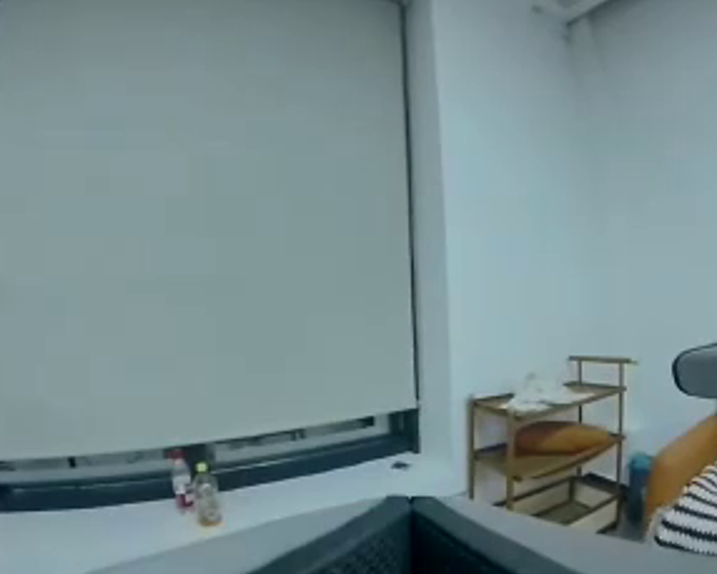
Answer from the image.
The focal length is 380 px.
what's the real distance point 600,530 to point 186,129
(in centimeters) 234.2 cm
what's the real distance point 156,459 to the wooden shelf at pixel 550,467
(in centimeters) 156.2 cm
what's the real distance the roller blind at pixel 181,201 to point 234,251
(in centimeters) 25.3 cm
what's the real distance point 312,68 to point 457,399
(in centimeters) 148.0 cm
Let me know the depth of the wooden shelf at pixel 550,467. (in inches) 47.4 in
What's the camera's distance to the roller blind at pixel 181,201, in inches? 50.4 in
